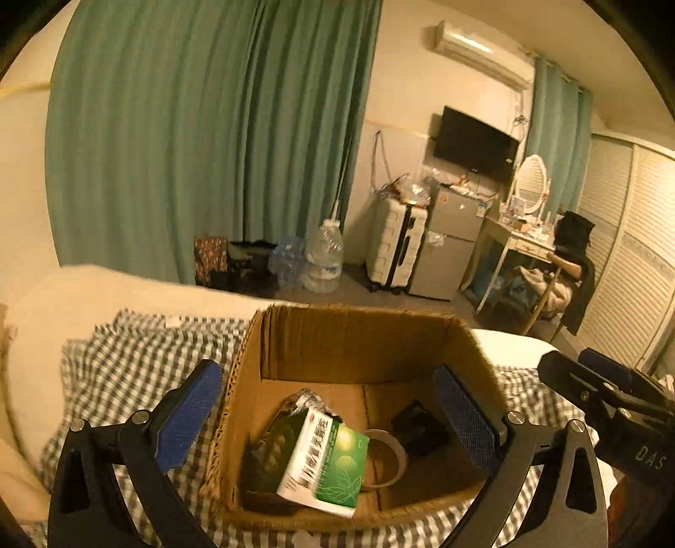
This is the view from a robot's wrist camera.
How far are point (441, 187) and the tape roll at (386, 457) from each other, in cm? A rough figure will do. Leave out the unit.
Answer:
158
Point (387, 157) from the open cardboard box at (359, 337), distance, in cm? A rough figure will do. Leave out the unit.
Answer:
177
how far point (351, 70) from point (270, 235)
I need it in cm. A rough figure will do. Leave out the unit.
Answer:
151
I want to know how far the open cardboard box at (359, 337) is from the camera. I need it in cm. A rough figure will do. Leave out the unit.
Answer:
33
